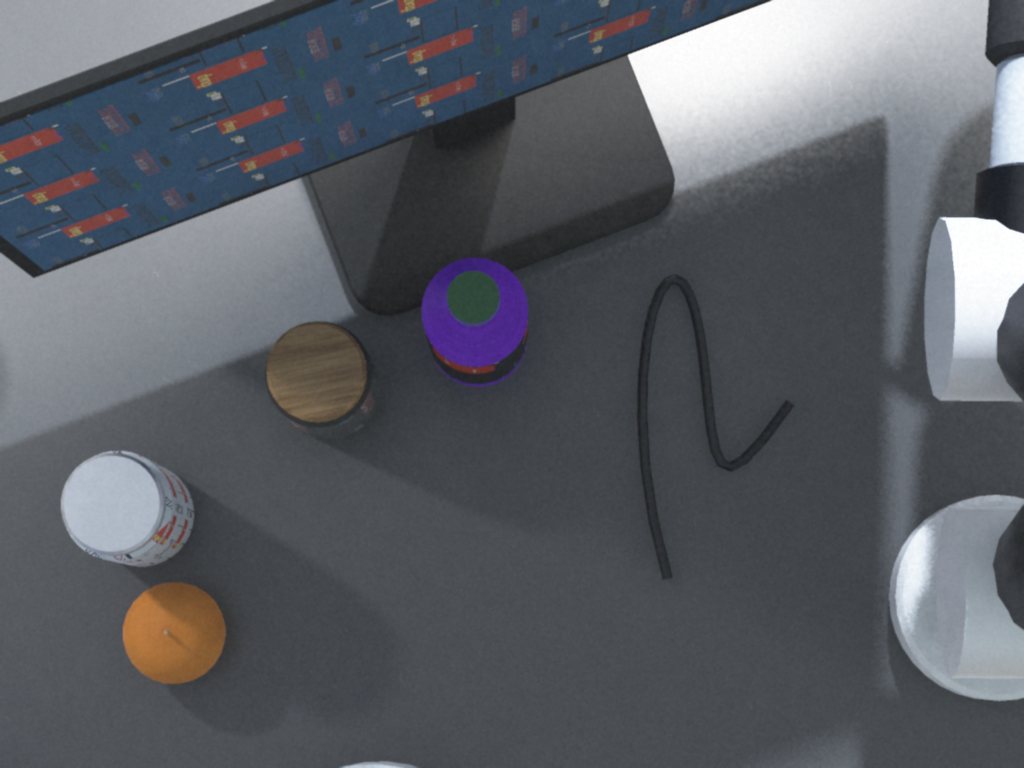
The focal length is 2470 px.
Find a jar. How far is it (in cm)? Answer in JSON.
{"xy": [127, 509], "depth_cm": 143.8}
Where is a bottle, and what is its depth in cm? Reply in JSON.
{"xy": [476, 321], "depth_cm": 139.2}
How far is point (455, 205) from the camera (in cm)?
157.5
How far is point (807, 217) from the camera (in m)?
1.584
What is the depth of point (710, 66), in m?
1.595
